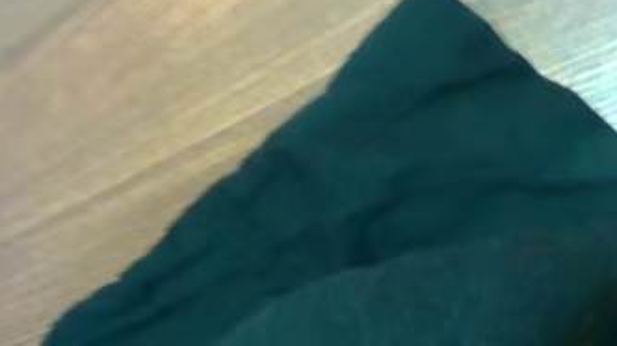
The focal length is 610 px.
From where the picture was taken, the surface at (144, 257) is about 0.439 meters away.
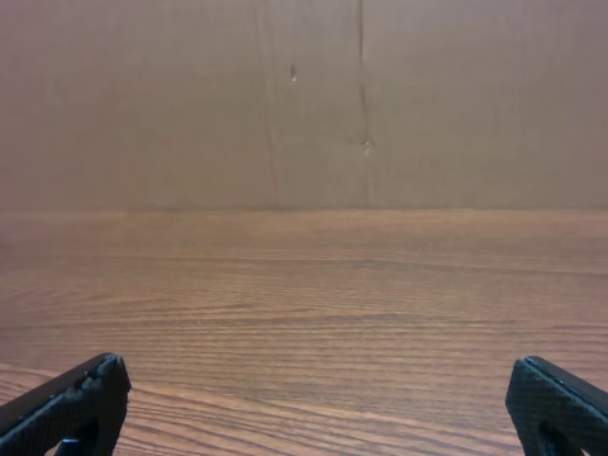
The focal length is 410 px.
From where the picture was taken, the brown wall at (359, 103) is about 0.586 meters away.
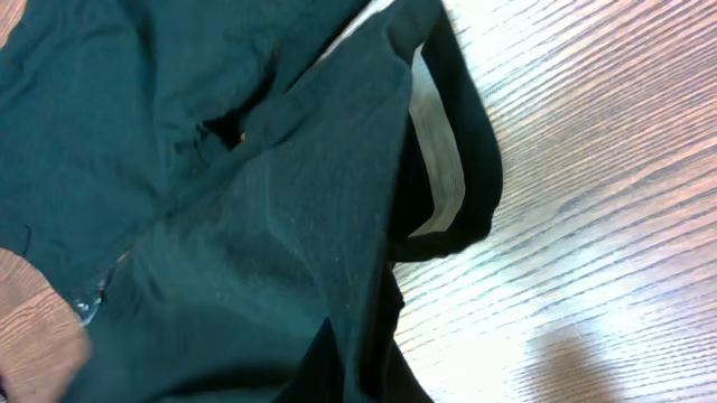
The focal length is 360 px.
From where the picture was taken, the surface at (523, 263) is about 0.262 meters away.
